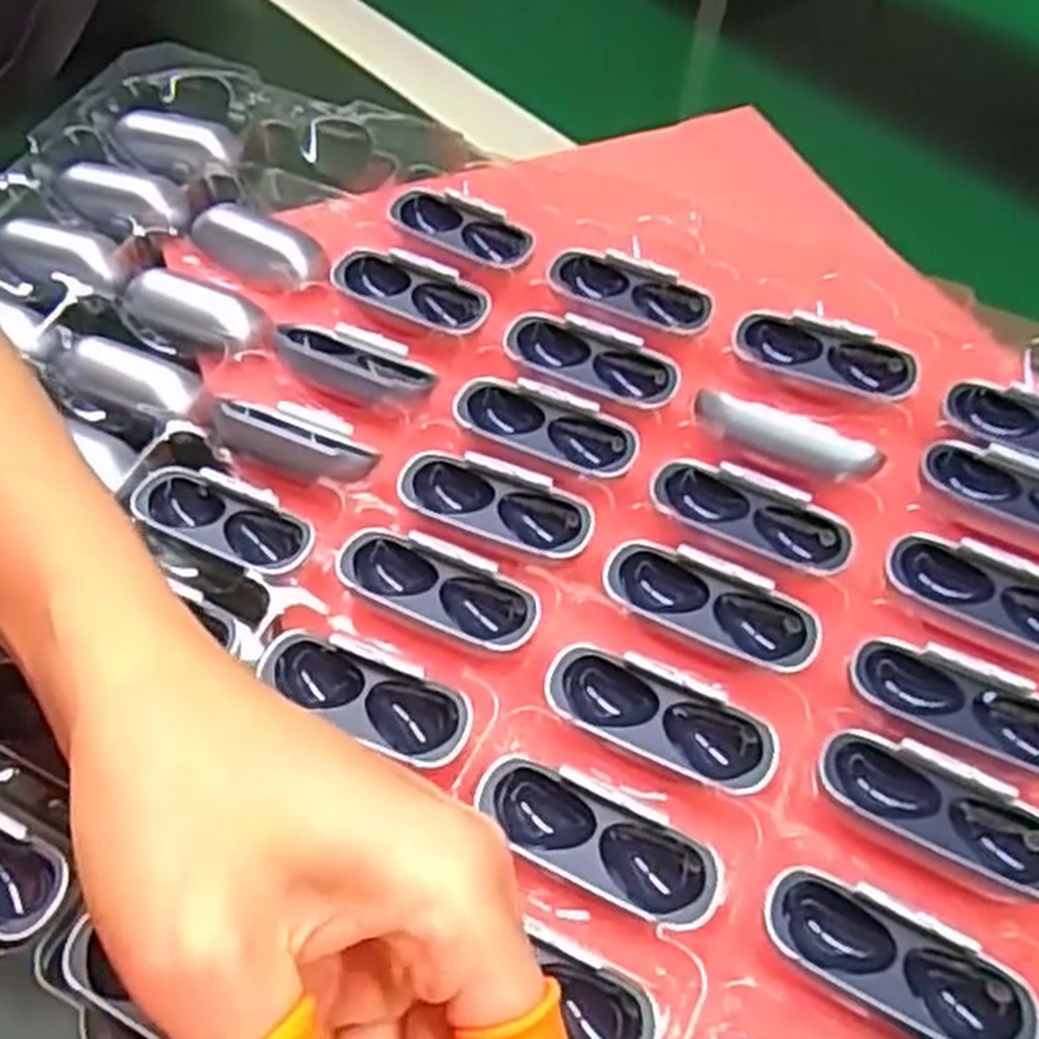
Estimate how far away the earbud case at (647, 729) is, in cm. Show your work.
Opposite edges: (551, 670), (772, 770)
Real size ≈ 6.4 cm
Size in pixels = √((772 − 551)² + (770 − 670)²) = 243 px
Focal length ≈ 1070 px
Depth = focal length × real size / size in pixels = 1070 × 6.4 / 243 = 28.2 cm
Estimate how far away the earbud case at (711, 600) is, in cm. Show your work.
Opposite edges: (610, 561), (815, 651)
Real size ≈ 6.3 cm
Size in pixels = √((815 − 610)² + (651 − 561)²) = 224 px
Depth = focal length × real size / size in pixels = 1070 × 6.3 / 224 = 30.1 cm
